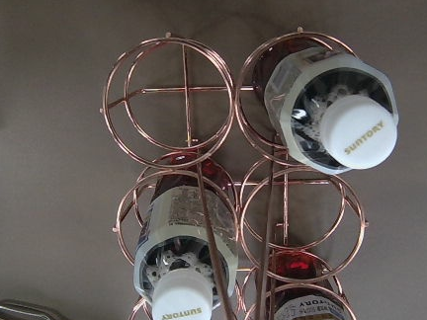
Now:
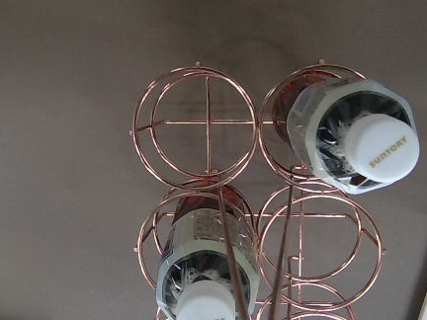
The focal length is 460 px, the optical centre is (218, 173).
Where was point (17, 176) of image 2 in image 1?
[81, 161]
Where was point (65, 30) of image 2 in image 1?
out of view
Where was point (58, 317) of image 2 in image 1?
[131, 309]
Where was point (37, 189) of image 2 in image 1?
[102, 173]
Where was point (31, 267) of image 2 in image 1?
[100, 257]
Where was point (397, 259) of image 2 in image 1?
out of view
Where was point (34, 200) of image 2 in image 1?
[100, 185]
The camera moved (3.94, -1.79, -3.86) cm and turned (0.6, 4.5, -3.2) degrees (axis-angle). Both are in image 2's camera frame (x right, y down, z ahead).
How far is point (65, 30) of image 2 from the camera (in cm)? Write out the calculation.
Match in image 1: out of view, so can't triangulate
Depth by eye ≈ 42.4 cm
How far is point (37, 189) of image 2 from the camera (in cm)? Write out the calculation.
Match in image 1: (102, 173)
Lens distortion: small
Corrected for the turn = (102, 173) rotated by (-0.6, -4.5, 3.2) degrees = (63, 170)
Shift in x = 63 − 37 = 26 px
Pixels from centre = 63 − 218 = -155 px
Depth = (focal length × move right − pixels from centre × move ahead) / shift = (460 × 3.94 − (-155) × (-3.86)) / 26 = (1812.4 − 598.3) / 26 = 1214.1 / 26 = 46.7 cm
